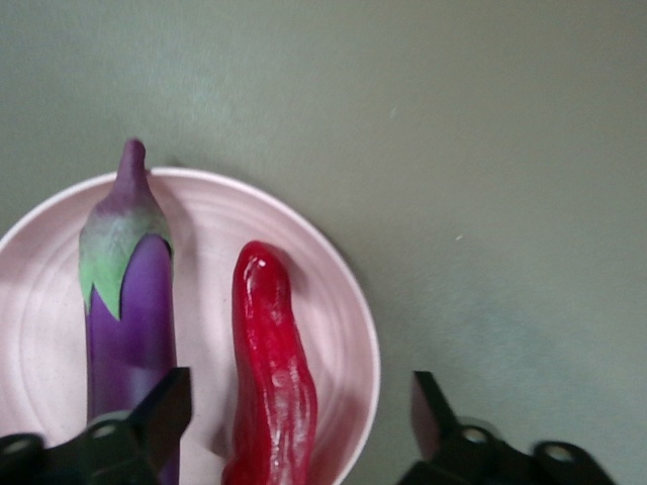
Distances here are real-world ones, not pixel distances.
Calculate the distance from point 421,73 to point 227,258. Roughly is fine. A straight line from point 421,73 to point 227,258 would be 136 mm long.
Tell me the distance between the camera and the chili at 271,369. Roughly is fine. The chili at 271,369 has a depth from the camera of 175 mm.
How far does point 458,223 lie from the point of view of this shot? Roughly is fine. The z-distance from the camera to point 458,223 is 211 mm.
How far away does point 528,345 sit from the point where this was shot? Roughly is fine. Point 528,345 sits 223 mm from the camera.
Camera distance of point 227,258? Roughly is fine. The camera depth at point 227,258 is 201 mm.
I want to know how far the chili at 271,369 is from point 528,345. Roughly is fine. The Euclidean distance from the chili at 271,369 to point 528,345 measures 148 mm.
